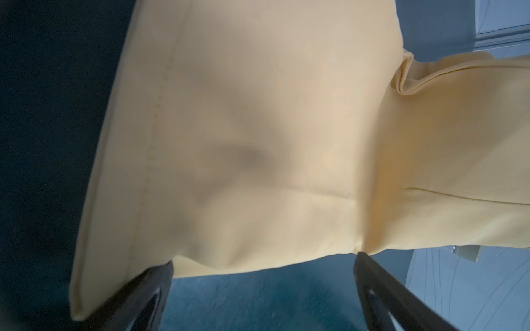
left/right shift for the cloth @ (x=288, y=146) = Right 1.8 centimeters
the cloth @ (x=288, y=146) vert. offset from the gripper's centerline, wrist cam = Up 4.3 centimeters
